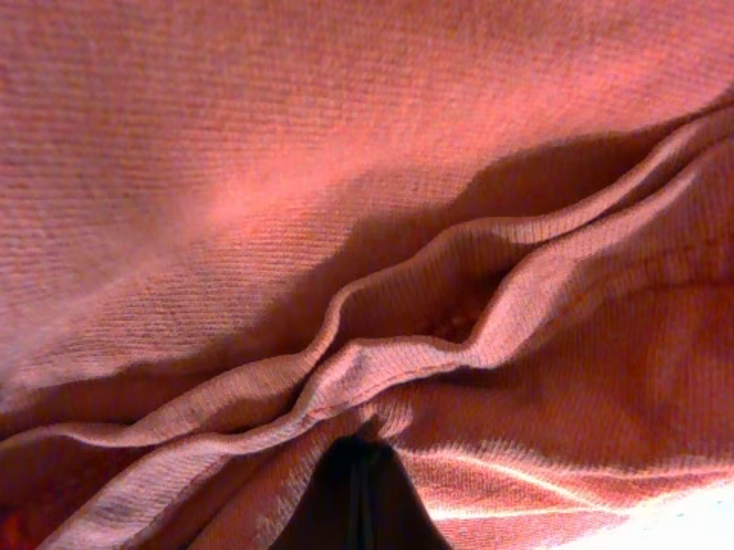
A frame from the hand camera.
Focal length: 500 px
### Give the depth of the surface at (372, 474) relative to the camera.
Around 72 mm.

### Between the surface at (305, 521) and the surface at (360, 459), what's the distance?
Around 18 mm.

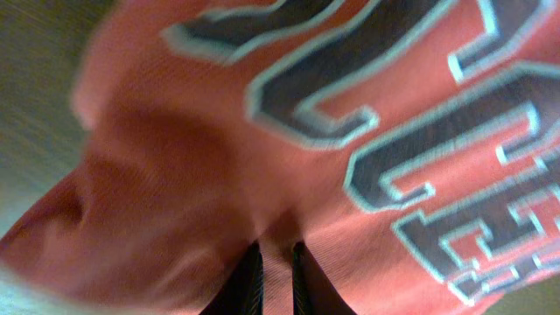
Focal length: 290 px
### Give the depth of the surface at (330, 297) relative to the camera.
Around 60 mm.

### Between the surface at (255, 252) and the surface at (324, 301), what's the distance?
Around 31 mm.

